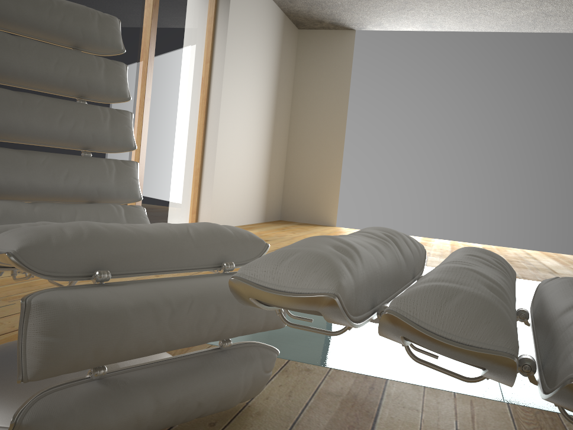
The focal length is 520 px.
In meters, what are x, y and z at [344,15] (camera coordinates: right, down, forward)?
(0.66, -2.27, 5.92)

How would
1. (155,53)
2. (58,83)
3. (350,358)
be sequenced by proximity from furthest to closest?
1. (155,53)
2. (350,358)
3. (58,83)

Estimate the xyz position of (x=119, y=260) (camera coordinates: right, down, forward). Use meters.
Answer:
(-0.29, 0.08, 0.93)

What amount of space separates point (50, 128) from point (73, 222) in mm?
576

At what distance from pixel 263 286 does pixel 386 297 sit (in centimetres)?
23

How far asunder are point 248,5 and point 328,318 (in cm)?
500

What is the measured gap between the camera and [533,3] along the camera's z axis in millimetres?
4989

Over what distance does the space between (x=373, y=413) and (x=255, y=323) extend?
380 millimetres

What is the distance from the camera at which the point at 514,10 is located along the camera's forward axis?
5221 millimetres

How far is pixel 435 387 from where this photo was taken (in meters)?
1.39

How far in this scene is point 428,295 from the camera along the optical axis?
1.63 ft

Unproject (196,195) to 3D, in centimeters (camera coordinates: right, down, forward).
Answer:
(-81, -18, 476)

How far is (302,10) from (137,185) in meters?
4.94

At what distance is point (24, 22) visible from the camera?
1.42 m

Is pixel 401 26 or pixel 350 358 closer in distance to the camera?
pixel 350 358

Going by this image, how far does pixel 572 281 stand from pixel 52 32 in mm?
1431

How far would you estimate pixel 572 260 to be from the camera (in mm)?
5161

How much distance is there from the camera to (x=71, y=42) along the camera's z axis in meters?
1.54

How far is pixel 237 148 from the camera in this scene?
5174 mm

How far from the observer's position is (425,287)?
0.51m

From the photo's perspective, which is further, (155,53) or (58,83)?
(155,53)

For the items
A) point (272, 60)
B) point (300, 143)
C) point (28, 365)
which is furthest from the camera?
point (300, 143)

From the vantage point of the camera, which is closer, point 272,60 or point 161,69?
point 161,69
